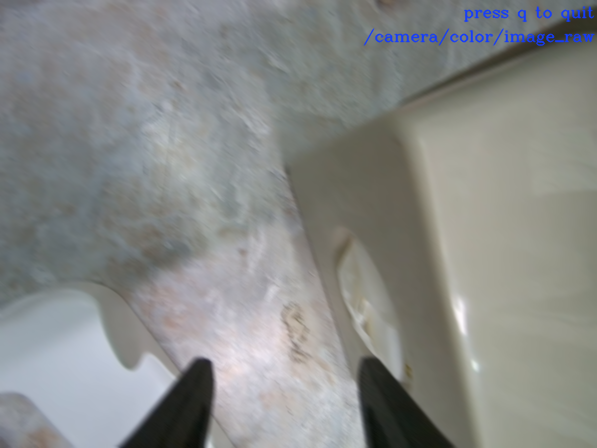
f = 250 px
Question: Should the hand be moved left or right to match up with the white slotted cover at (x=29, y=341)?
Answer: My answer: left.

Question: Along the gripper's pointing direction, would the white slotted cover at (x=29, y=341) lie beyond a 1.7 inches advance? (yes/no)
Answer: no

